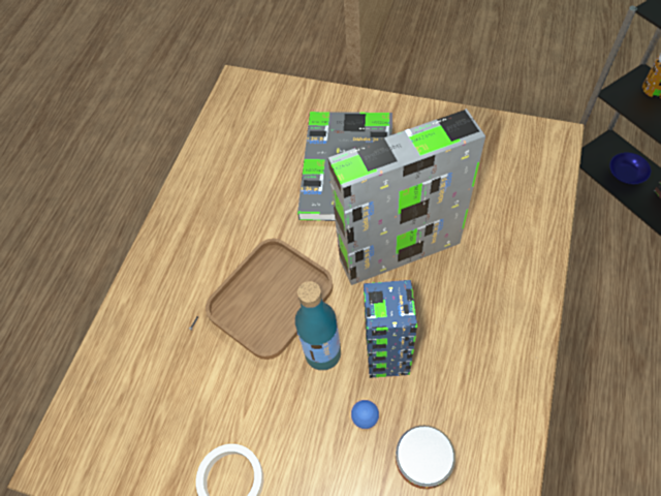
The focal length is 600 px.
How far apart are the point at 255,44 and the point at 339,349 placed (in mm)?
1805

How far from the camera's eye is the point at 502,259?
3.417 ft

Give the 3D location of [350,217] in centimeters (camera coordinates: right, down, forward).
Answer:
(2.9, -4.3, 85.2)

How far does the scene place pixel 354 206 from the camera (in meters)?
0.83

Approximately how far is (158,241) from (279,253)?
0.23m

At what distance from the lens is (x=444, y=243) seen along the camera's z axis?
103.7 centimetres

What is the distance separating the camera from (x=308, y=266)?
1.06 meters

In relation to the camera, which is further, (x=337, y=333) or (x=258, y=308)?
(x=258, y=308)

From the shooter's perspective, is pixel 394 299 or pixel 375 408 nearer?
pixel 394 299

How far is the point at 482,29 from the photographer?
2.38m

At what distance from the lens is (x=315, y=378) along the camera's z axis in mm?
959

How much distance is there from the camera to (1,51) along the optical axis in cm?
250.9

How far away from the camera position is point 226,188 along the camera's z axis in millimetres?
1158

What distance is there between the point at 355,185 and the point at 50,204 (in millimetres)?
1653

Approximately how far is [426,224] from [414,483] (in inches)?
15.17

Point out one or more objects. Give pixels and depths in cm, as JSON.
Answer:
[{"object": "box", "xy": [404, 194], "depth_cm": 85.6}, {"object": "ball", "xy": [365, 414], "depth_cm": 88.3}, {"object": "bottle", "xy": [317, 329], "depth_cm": 83.1}, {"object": "tray", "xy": [265, 298], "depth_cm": 103.2}]

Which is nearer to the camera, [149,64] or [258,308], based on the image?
[258,308]

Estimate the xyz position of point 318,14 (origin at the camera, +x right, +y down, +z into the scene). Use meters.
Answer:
(-0.049, -0.965, 2.488)
